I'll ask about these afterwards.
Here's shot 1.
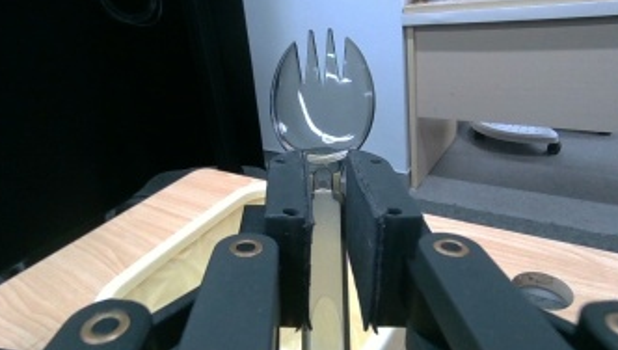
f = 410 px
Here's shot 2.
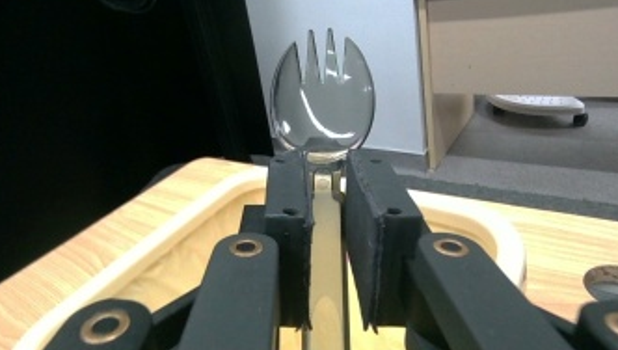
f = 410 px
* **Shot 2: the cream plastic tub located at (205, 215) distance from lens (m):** 0.2
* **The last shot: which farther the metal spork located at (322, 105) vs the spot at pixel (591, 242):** spot at pixel (591, 242)
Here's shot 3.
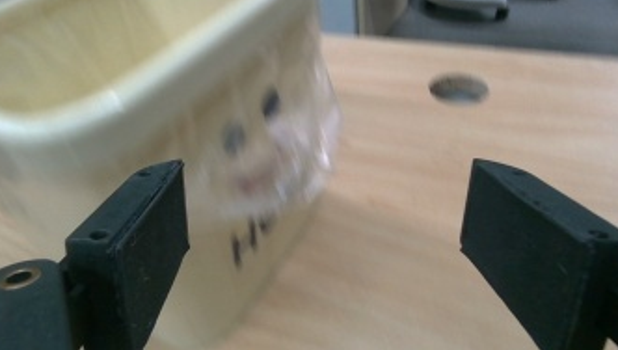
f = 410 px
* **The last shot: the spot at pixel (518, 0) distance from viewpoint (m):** 1.9
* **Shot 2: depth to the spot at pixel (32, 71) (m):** 1.2
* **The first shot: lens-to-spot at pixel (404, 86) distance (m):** 1.5
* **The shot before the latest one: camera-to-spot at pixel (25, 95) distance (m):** 1.2
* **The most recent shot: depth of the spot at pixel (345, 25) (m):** 1.6
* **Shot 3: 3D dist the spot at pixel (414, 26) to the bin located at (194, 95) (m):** 1.9
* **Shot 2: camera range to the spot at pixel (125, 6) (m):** 1.4
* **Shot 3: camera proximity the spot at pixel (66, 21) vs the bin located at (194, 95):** bin located at (194, 95)
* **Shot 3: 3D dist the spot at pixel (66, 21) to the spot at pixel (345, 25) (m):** 1.5
